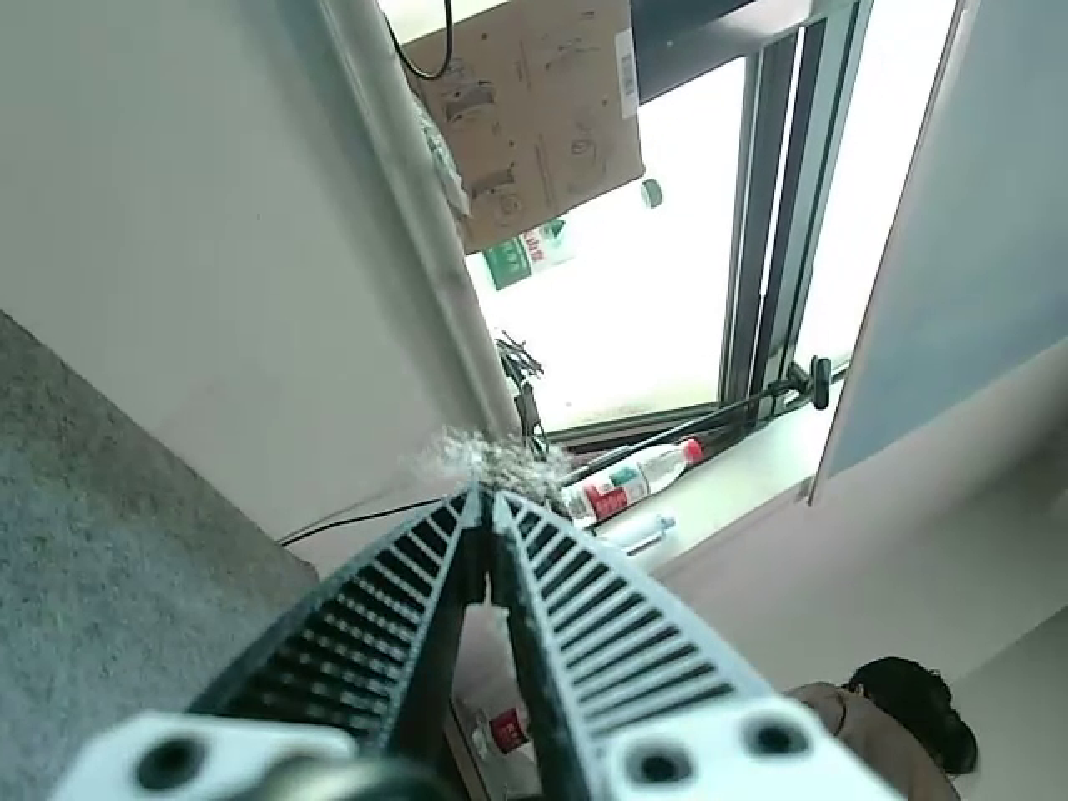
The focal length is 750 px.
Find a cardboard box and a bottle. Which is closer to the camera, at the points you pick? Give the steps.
Cardboard box: pixel (531, 107), depth ~ 47.7 cm
Bottle: pixel (646, 471), depth ~ 95.8 cm
Compare the depths: 47.7 < 95.8
Closer to the camera: cardboard box
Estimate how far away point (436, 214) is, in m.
0.46
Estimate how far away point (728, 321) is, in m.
0.91
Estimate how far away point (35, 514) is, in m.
0.37
